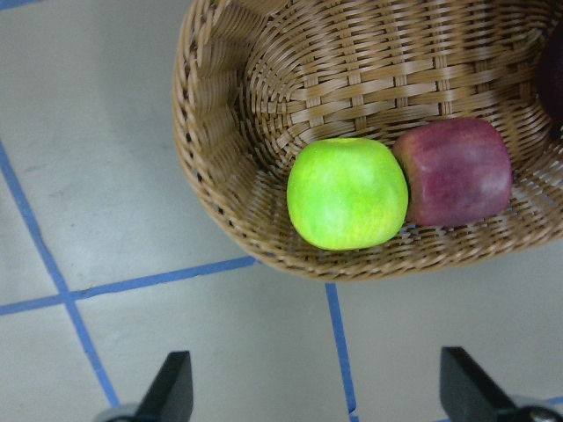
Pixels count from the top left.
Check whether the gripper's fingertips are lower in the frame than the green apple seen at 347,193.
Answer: Yes.
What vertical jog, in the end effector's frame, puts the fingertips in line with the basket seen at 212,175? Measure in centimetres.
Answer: The up/down move of the end effector in its own frame that lines it up with the basket seen at 212,175 is 6.9 centimetres up.
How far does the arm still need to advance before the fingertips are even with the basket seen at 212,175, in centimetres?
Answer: Around 11.7 centimetres forward.
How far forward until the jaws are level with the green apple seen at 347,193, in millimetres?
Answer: Looks like 98 millimetres.
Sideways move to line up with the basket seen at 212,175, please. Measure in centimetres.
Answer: Probably 5.9 centimetres to the left.
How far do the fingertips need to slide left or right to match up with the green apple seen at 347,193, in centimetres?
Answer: Roughly 2.7 centimetres to the right for the green apple seen at 347,193.
